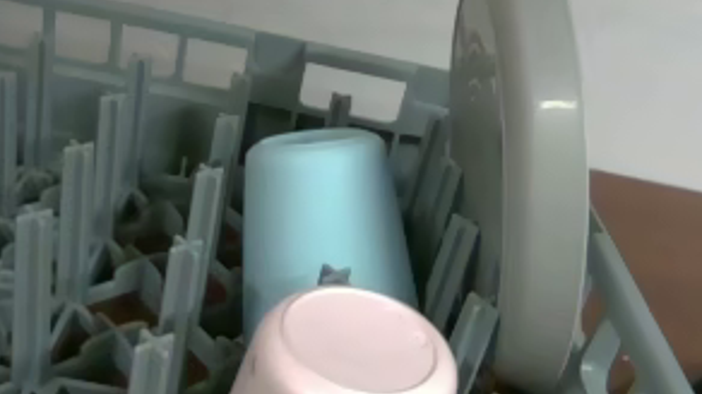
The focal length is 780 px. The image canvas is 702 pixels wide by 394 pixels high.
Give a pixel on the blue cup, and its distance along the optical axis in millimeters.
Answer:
[323, 219], 295 millimeters

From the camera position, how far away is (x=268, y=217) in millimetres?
308

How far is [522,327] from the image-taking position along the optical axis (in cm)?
27.2

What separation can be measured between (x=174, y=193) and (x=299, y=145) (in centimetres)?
17.3

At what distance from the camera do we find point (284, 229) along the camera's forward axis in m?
0.302

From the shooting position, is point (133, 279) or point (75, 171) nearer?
point (75, 171)

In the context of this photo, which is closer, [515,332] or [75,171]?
[515,332]

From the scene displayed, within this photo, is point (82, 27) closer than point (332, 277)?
No

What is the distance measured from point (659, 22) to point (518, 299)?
0.410m

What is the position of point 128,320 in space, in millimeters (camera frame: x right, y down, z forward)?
(-101, 56, 348)

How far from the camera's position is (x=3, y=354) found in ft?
0.998

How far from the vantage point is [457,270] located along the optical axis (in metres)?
0.337

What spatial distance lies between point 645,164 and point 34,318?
526 millimetres

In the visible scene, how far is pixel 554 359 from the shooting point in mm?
280

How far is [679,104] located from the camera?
2.075 ft

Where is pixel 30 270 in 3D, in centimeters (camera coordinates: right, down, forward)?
(-11.7, 2.7, 27.6)

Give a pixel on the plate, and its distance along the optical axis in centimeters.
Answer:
(520, 159), 25.7 centimeters

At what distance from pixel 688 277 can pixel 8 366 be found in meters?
0.426

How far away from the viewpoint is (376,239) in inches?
11.72
